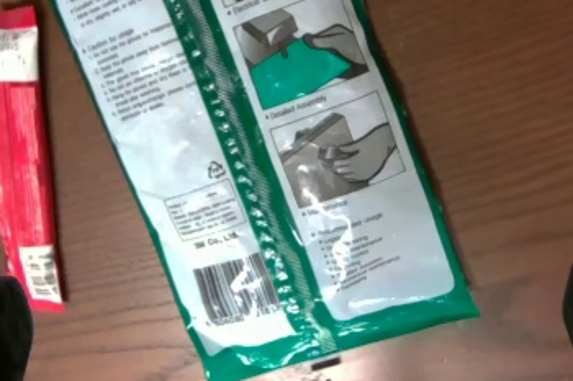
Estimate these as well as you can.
1. Which gripper side, left or right, should face the red packet near (5, 38) for a sideways push, as the camera sees it?
left
2. Looking through the wrist camera, on which side of the gripper would you not find the red packet near (5, 38): right or left?
right
